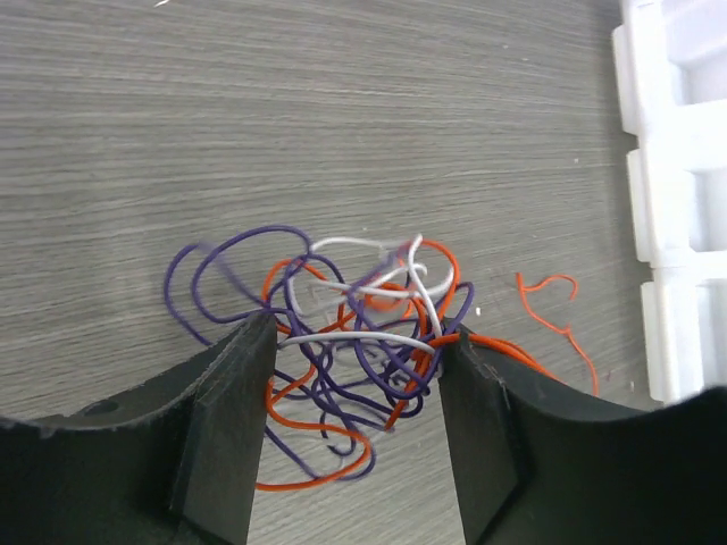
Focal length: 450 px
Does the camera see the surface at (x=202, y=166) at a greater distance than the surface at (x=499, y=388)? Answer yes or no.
Yes.
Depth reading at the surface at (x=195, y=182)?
20.4 centimetres.
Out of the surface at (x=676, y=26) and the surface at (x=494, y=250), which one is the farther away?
The surface at (x=676, y=26).
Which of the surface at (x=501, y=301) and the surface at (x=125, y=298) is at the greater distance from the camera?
The surface at (x=501, y=301).
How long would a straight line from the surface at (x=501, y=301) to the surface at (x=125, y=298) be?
22.2 centimetres.
